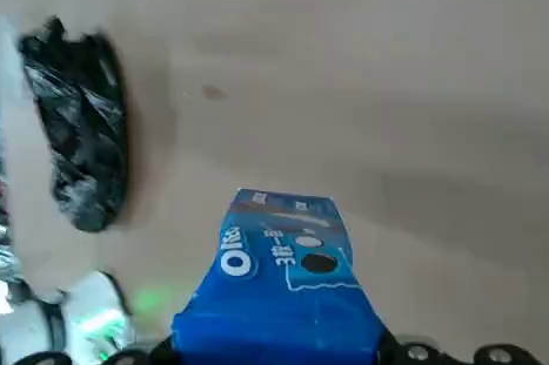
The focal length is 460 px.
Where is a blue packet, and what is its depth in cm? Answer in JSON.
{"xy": [276, 335], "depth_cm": 11.7}
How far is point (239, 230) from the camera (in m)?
0.173
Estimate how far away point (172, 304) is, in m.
0.858
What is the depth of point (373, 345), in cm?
11.7
